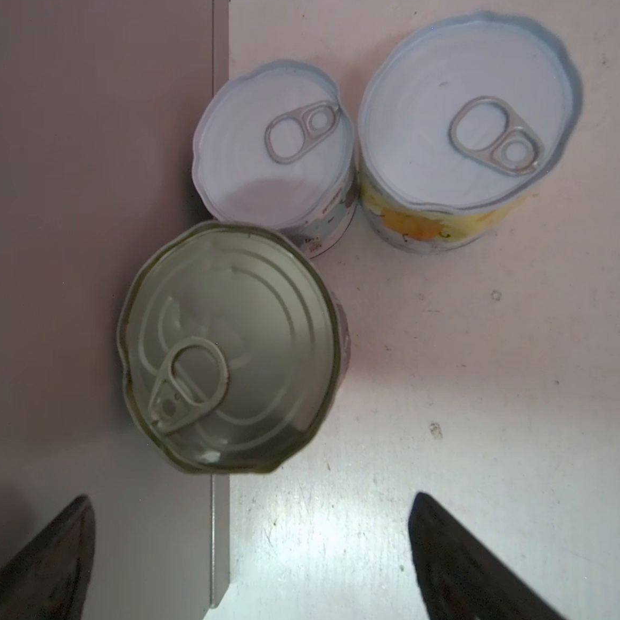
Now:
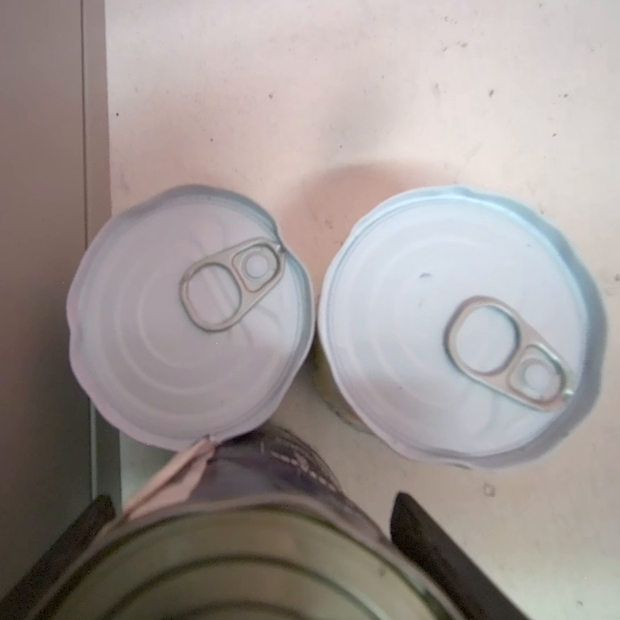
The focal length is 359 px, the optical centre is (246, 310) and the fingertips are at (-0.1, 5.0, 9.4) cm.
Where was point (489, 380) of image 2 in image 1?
[478, 155]
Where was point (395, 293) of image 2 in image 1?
[417, 99]
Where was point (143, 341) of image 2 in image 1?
[237, 167]
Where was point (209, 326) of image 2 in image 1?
[281, 160]
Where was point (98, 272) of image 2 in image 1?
[214, 119]
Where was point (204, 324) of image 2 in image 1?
[278, 158]
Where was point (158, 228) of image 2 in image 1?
[255, 93]
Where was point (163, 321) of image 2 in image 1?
[252, 154]
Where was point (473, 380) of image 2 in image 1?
[466, 155]
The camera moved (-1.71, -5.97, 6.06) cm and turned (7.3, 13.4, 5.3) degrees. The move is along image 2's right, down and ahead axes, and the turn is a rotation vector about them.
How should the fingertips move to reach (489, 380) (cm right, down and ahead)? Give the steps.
Same point in image 1: (478, 155)
Lens distortion: small, but non-square pixels can throw off triangulation
Depth ≈ 9.5 cm
Right of the camera = (x - centre x) * depth / focal length = (489 - 246) * 9.5 / 359 = 6.4 cm
Down from the camera = (y - centre y) * depth / focal length = (380 - 310) * 9.5 / 359 = 1.9 cm
From the fingertips = (right, down, depth) - fingertips = (6.4, 1.9, 9.5) - (-0.1, 5.0, 9.4) = (6.5, -3.1, 0.1) cm
If I closed now, would that point be between the fingertips? no
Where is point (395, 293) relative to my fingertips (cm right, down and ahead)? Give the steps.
Same point in image 1: (417, 99)
Lens distortion: small, but non-square pixels can throw off triangulation
Depth ≈ 10.3 cm
Right of the camera = (x - centre x) * depth / focal length = (395 - 246) * 10.3 / 359 = 4.3 cm
Down from the camera = (y - centre y) * depth / focal length = (293 - 310) * 10.3 / 359 = -0.5 cm
From the fingertips = (right, down, depth) - fingertips = (4.3, -0.5, 10.3) - (-0.1, 5.0, 9.4) = (4.4, -5.5, 0.9) cm
If I closed now, would that point be between the fingertips? no
